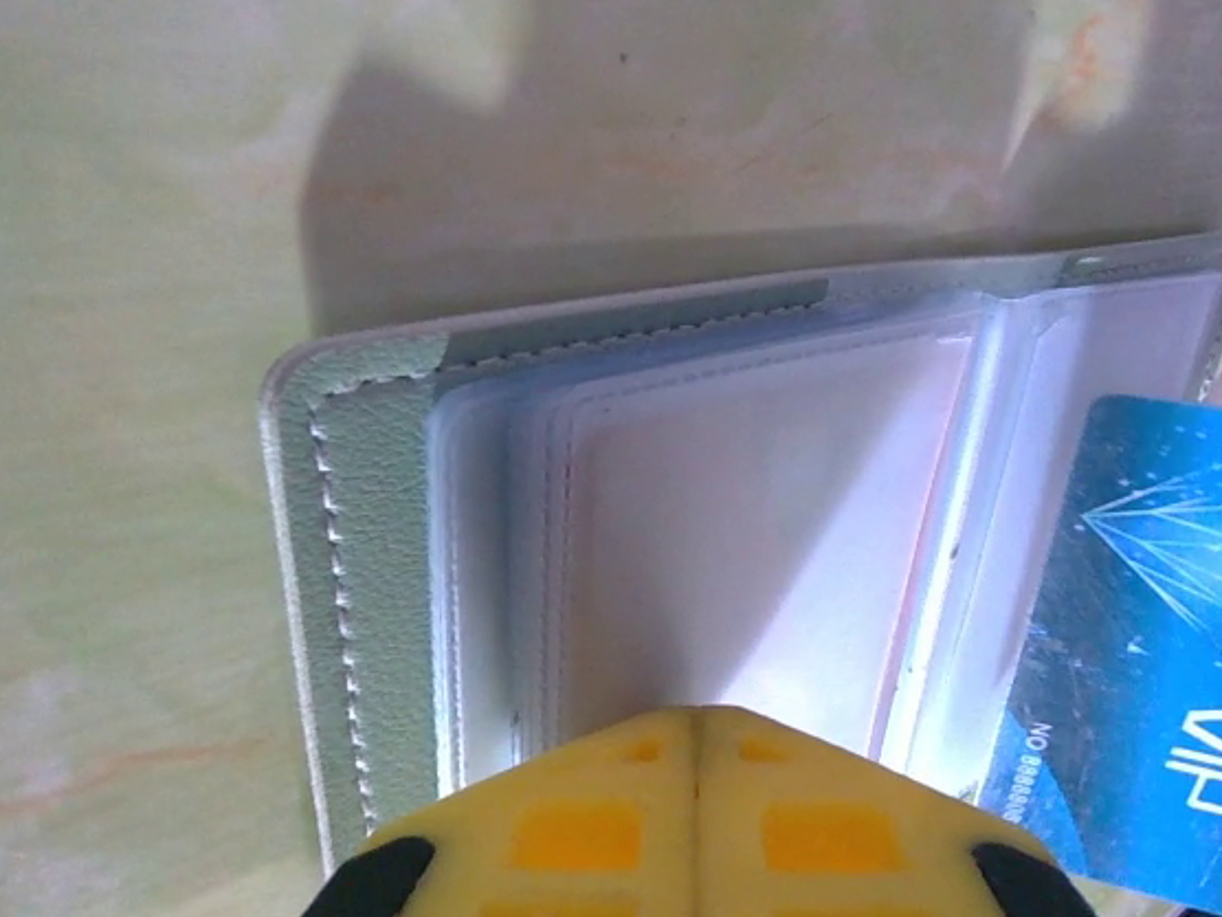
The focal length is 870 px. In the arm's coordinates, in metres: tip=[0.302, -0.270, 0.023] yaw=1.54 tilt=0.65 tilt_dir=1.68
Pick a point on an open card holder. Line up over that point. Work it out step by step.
Open card holder: at (711, 498)
Going straight down, the gripper lands at: (697, 698)
Offset right in the image: about 0.000 m
Offset up in the image: about 0.026 m
Image right, in the arm's axes = (cos(yaw), sin(yaw)) = (cos(1.54), sin(1.54)) = (0.031, 1.000)
Image up, in the arm's axes = (-sin(yaw), cos(yaw)) = (-1.000, 0.031)
Move = offset right * image right + offset up * image up = 0.000 * (0.031, 1.000) + 0.026 * (-1.000, 0.031) = (-0.026, 0.001) m
Goal = tip + move = (0.302, -0.270) + (-0.026, 0.001) = (0.276, -0.269) m
Distance to move = sqrt((-0.026)^2 + 0.001^2) = 0.026 m
Already lined up (within 0.02 m)? 0.026 >= 0.02, so no
